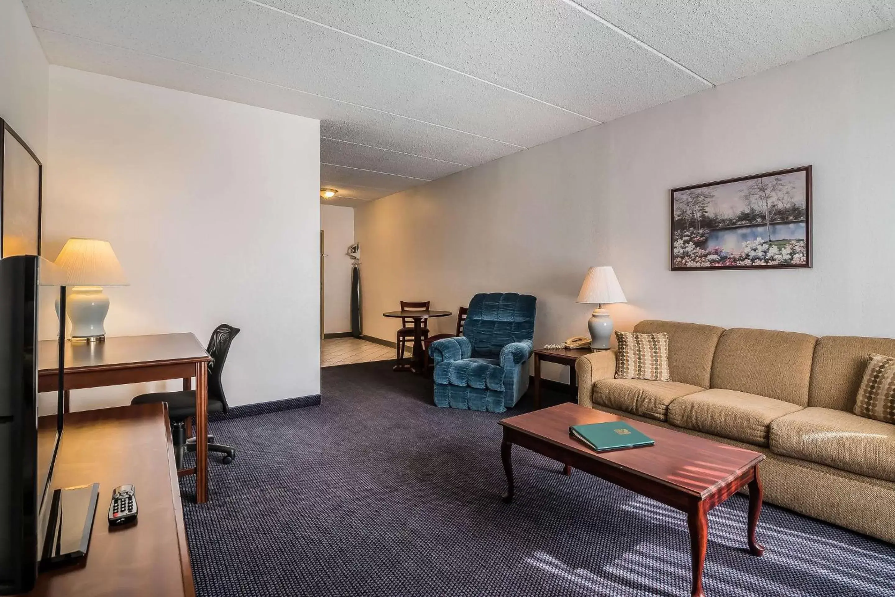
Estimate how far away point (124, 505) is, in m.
0.987
